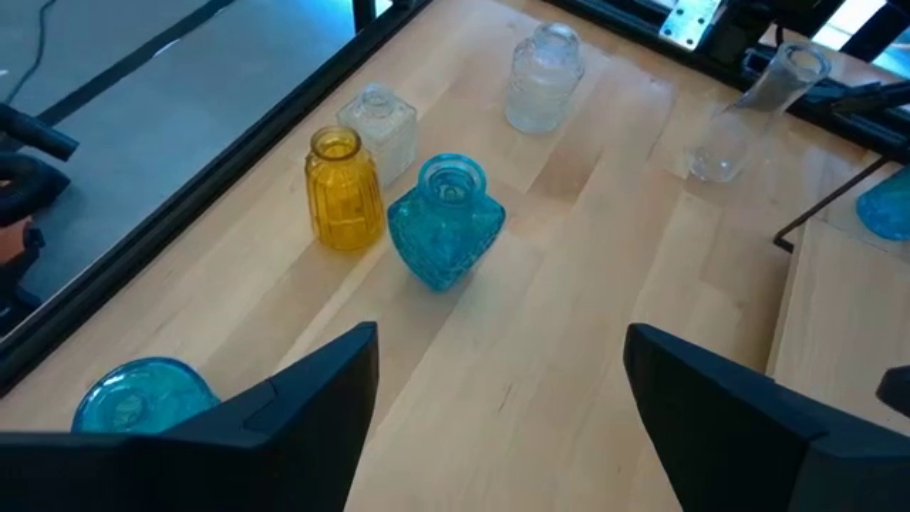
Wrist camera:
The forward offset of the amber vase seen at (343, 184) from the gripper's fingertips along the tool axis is 25 cm.
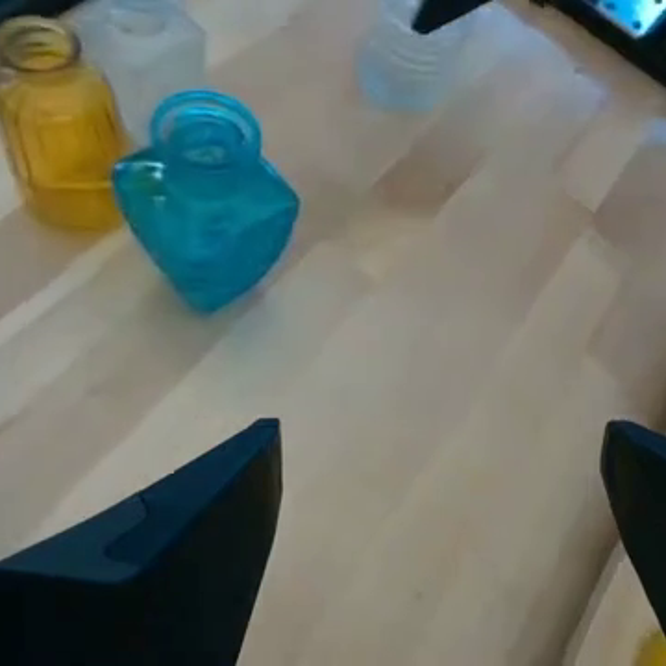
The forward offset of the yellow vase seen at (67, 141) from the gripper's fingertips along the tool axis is 22 cm.
